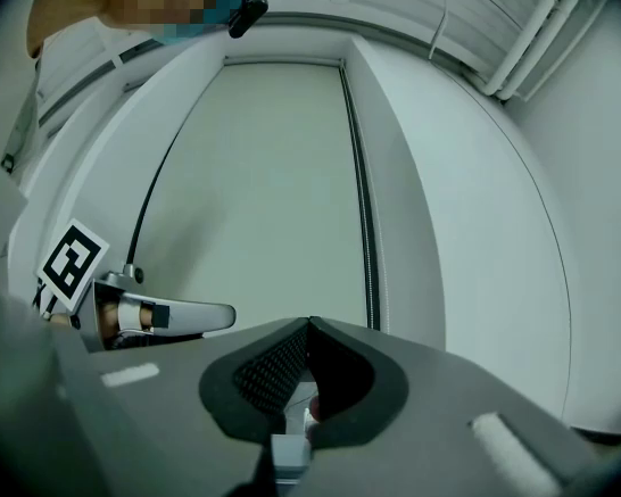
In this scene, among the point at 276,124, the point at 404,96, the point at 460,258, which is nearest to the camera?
the point at 460,258

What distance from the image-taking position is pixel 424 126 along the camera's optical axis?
32.8cm

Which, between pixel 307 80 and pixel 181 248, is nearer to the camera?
pixel 181 248

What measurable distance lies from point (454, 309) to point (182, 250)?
0.610 meters

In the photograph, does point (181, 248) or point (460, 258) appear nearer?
point (460, 258)

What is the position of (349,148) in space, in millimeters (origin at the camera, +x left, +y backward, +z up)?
(-142, -558, 362)

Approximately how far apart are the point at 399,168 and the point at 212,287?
52.9cm

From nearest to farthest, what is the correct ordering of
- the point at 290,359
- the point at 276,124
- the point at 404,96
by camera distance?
the point at 290,359 → the point at 404,96 → the point at 276,124

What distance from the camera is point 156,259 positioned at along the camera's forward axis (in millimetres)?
396

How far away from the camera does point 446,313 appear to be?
0.209 meters

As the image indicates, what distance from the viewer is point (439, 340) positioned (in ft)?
0.679

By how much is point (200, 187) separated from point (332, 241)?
0.436 metres

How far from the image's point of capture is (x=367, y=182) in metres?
0.522

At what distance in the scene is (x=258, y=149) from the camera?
0.518 metres

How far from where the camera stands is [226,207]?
1.492ft

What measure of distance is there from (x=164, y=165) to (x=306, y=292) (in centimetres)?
66.1

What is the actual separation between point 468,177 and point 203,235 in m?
0.684

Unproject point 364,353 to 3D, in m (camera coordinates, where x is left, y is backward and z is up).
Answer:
(-0.023, -0.067, -0.046)

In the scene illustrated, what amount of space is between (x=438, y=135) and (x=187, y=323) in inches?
23.18

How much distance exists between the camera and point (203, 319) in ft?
0.434

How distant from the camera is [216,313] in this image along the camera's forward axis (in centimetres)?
14.2

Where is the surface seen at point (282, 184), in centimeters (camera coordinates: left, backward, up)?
(8.4, -49.1, 19.0)

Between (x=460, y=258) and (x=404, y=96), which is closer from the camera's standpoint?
(x=460, y=258)
